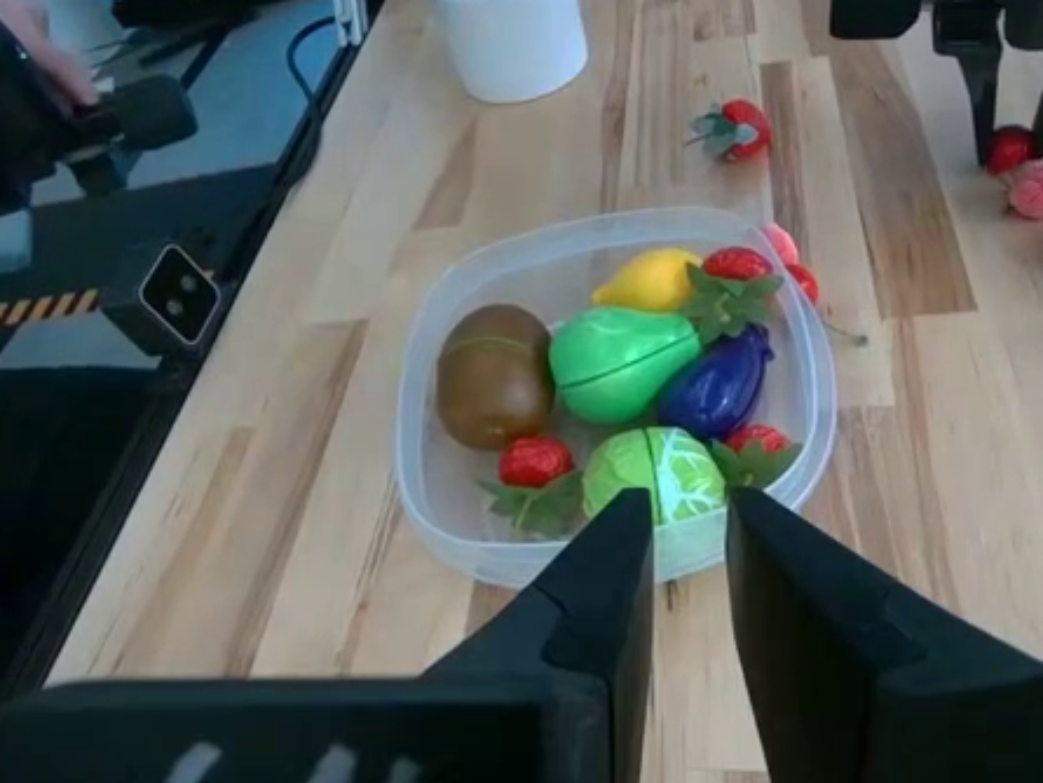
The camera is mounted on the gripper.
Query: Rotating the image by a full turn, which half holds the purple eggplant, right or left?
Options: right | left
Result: right
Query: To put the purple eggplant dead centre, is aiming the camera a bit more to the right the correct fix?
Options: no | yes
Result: yes
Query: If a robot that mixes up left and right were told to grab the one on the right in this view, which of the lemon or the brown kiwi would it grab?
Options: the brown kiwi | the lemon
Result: the brown kiwi
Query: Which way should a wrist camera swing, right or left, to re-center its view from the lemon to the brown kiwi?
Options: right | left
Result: left
